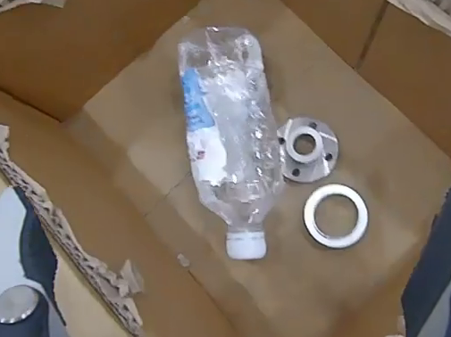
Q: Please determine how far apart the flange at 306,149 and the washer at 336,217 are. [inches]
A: About 2.4 inches.
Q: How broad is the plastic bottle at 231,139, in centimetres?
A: Around 7.0 centimetres, I'd say.
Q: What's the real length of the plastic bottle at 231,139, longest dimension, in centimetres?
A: Estimated 19.2 centimetres.
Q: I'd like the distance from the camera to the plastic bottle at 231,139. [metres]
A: Around 0.324 metres.
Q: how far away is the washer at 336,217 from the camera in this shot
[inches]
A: The camera is 14.0 inches from the washer at 336,217.
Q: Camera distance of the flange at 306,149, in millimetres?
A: 364 millimetres.
